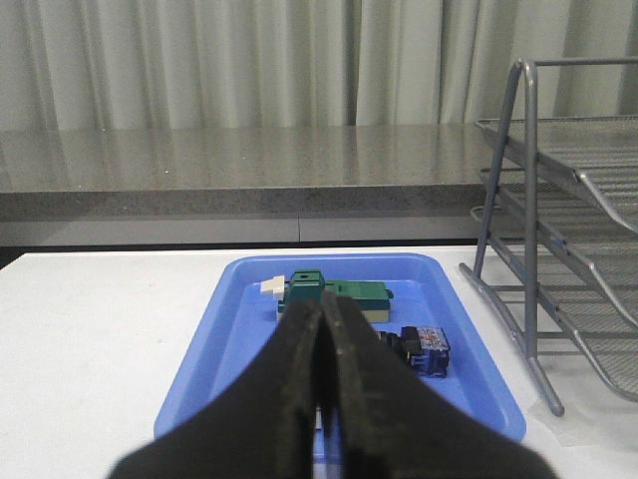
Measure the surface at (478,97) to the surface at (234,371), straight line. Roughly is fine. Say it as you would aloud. One hundred three centimetres
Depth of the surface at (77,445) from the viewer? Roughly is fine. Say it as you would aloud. Thirty-eight centimetres
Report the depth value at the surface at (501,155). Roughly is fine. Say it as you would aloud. Fifty-one centimetres
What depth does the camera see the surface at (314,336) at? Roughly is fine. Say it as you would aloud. Ten centimetres
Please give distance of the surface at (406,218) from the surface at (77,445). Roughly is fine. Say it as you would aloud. Fifty centimetres
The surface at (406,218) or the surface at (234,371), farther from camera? The surface at (406,218)
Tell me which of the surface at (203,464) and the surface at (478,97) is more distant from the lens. The surface at (478,97)
